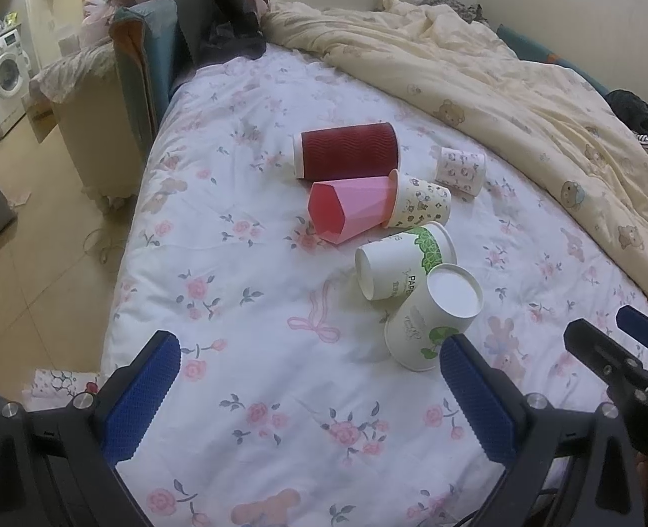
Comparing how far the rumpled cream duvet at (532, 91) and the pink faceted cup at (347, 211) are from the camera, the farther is the rumpled cream duvet.
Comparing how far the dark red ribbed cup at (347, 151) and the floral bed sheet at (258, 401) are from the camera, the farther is the dark red ribbed cup.
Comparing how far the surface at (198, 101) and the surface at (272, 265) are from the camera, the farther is the surface at (198, 101).
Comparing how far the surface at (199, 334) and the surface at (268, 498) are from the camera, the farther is the surface at (199, 334).
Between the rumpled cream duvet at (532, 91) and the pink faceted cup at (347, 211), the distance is 83 cm.
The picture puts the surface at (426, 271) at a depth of 26 cm.
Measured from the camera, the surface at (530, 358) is 27 cm away.
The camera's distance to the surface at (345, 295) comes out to 30 cm.
